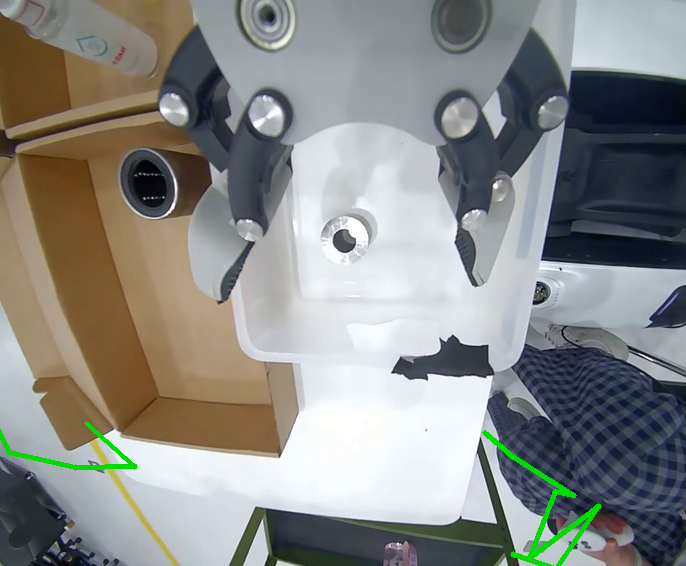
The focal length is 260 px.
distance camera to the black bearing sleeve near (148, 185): 18.9 centimetres.
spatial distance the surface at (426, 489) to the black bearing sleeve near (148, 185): 48.2 centimetres.
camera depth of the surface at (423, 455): 33.4 centimetres.
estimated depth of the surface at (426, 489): 35.5 centimetres.
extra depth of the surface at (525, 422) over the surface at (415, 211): 29.2 centimetres.
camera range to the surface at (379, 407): 31.5 centimetres.
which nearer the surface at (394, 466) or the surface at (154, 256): The surface at (154, 256).
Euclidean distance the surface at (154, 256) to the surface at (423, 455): 41.0 centimetres.
